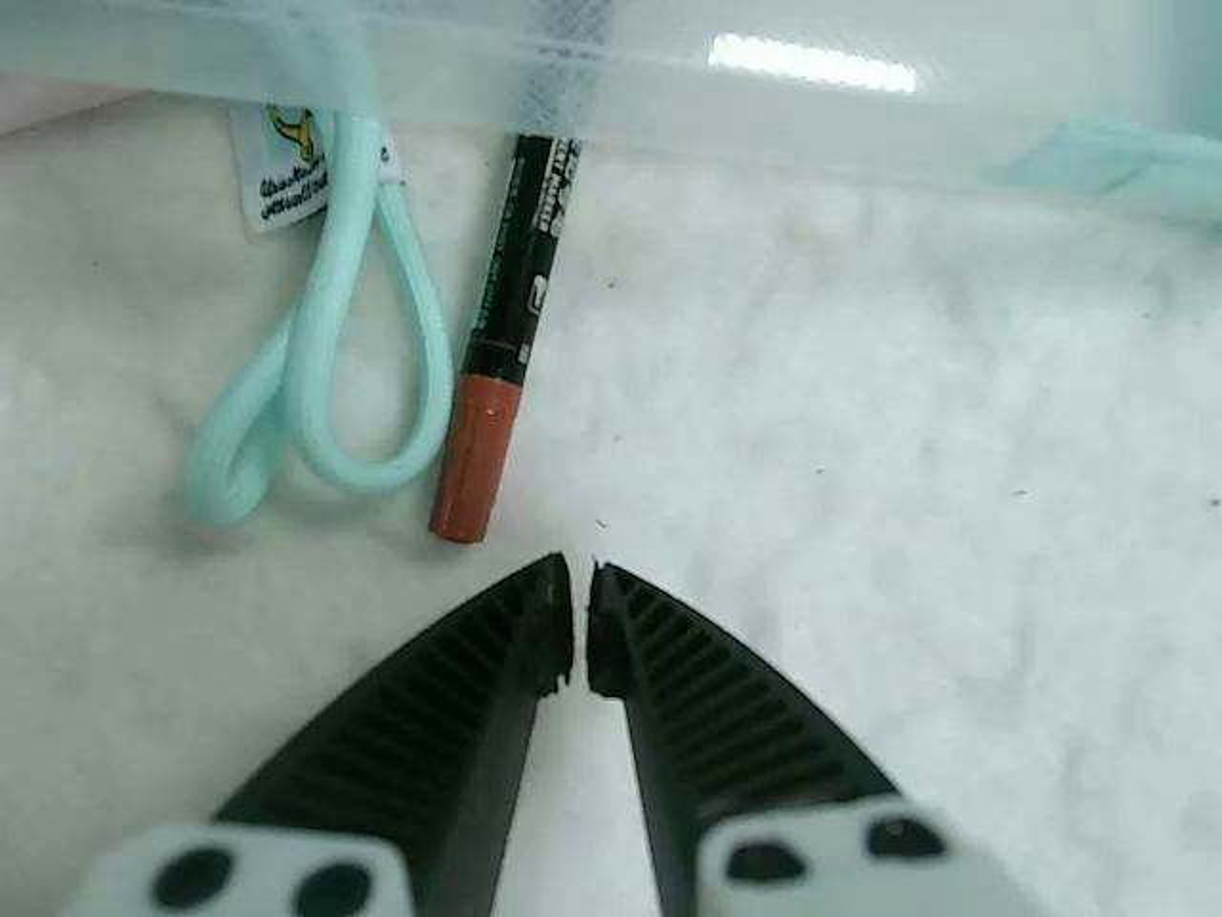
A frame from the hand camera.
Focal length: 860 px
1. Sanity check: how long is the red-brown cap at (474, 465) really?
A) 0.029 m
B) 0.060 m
A) 0.029 m
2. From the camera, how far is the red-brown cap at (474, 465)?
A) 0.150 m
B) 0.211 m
A) 0.150 m
